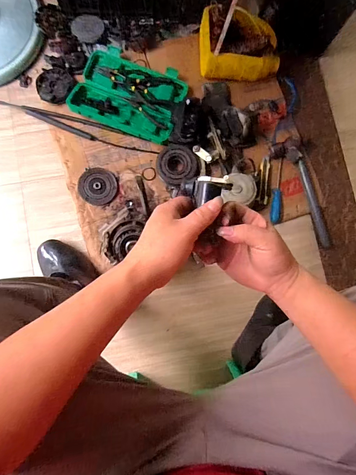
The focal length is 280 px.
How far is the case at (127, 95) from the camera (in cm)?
82.1
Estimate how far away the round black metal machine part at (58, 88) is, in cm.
81.8
